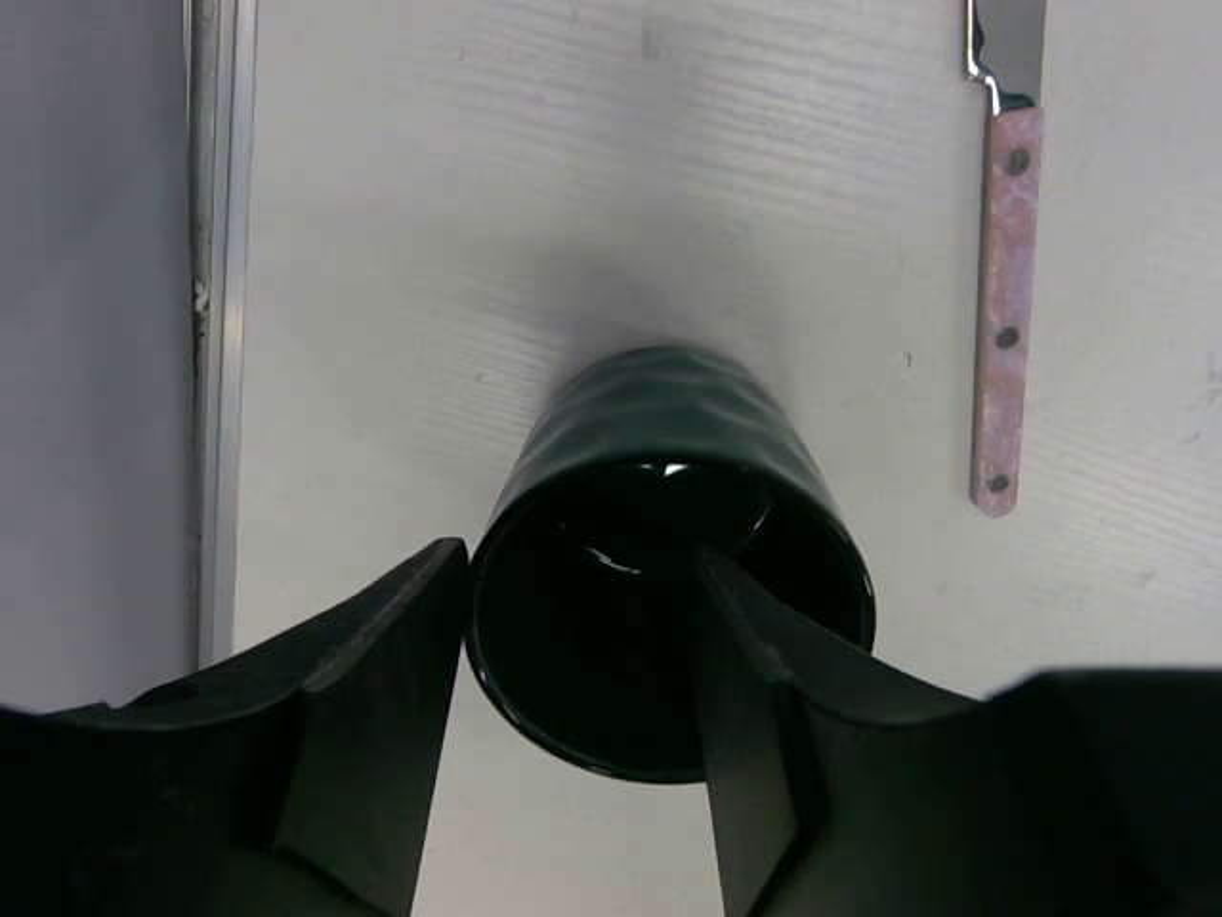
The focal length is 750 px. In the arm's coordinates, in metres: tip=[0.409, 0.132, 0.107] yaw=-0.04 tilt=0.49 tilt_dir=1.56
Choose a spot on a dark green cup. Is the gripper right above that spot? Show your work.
Dark green cup: at (657, 451)
Going straight down, the gripper lands at: (591, 416)
Offset right in the image ≈ 0.015 m
Offset up in the image ≈ 0.023 m (measured in the arm's xy plane; from this camera angle, the point appears below the landing spot)
Image right, in the arm's axes = (cos(yaw), sin(yaw)) = (cos(-0.04), sin(-0.04)) = (0.999, -0.040)
Image up, in the arm's axes = (-sin(yaw), cos(yaw)) = (0.040, 0.999)
Move = offset right × image right + offset up × image up = 0.015 × (0.999, -0.040) + 0.023 × (0.040, 0.999) = (0.016, 0.022) m
New position = tip + move = (0.409, 0.132) + (0.016, 0.022) = (0.425, 0.154) m
Distance to move = √(0.016² + 0.022²) = 0.027 m
Lined up (within 0.02 m)? 0.027 ≥ 0.02, so no
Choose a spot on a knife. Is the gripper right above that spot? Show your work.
Knife: at (1007, 306)
Going straight down, the gripper lands at: (591, 416)
Offset right in the image ≈ 0.115 m
Offset up in the image ≈ 0.037 m
Image right, in the arm's axes = (cos(yaw), sin(yaw)) = (cos(-0.04), sin(-0.04)) = (0.999, -0.040)
Image up, in the arm's axes = (-sin(yaw), cos(yaw)) = (0.040, 0.999)
Move = offset right × image right + offset up × image up = 0.115 × (0.999, -0.040) + 0.037 × (0.040, 0.999) = (0.116, 0.032) m
New position = tip + move = (0.409, 0.132) + (0.116, 0.032) = (0.525, 0.164) m
Distance to move = √(0.116² + 0.032²) = 0.120 m
Lined up (within 0.02 m)? 0.120 ≥ 0.02, so no
